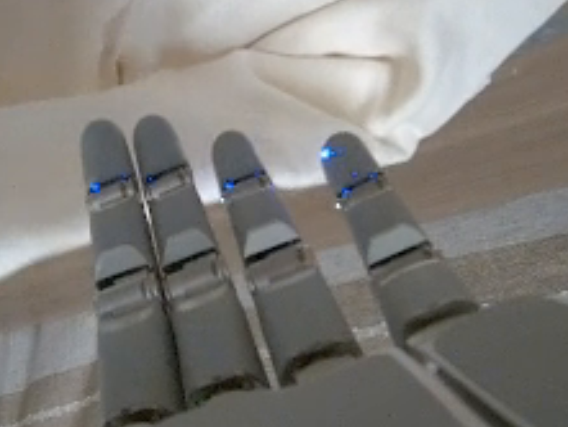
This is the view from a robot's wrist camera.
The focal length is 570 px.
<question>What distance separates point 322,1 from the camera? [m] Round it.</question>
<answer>Approximately 0.29 m</answer>
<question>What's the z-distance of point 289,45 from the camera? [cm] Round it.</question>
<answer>Approximately 30 cm</answer>
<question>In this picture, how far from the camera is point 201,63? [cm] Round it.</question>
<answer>Approximately 29 cm</answer>
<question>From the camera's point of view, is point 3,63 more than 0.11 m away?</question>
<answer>Yes</answer>
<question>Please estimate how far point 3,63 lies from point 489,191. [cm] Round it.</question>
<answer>Approximately 46 cm</answer>
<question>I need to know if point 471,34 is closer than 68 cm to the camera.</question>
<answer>Yes</answer>
